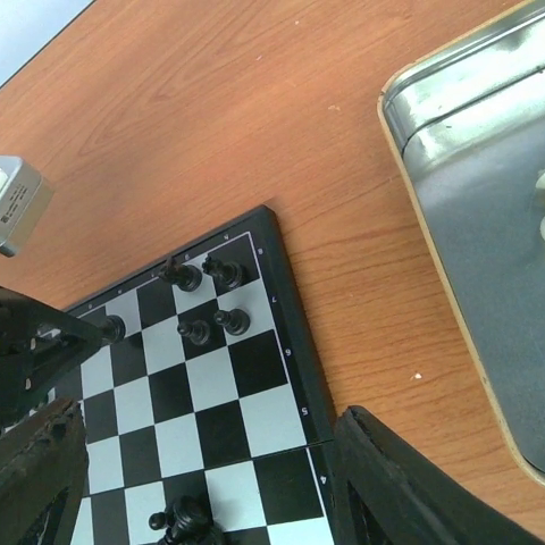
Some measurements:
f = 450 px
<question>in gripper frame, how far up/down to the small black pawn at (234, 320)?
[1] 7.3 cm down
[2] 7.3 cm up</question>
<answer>[1] 7.3 cm down</answer>
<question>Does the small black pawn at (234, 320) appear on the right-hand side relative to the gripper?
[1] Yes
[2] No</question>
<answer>[1] Yes</answer>
